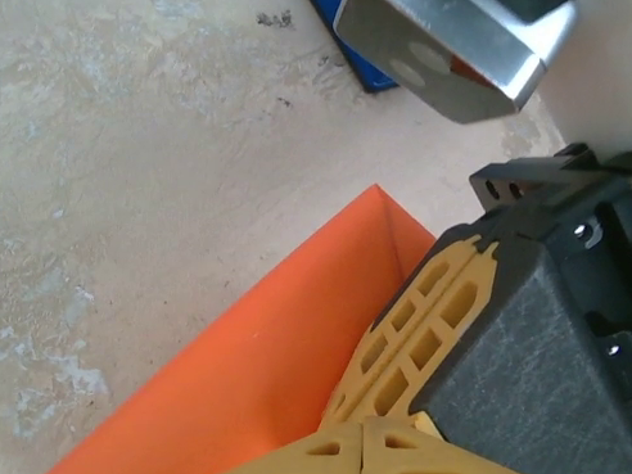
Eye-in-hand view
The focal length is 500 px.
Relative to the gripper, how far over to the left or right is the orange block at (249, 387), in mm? The sideways correction needed to align the end effector with the orange block at (249, 387) is 28 millimeters left.
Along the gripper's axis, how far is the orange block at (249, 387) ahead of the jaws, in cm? Along where the gripper points, the separation between its tips and the orange block at (249, 387) is 2.9 centimeters.
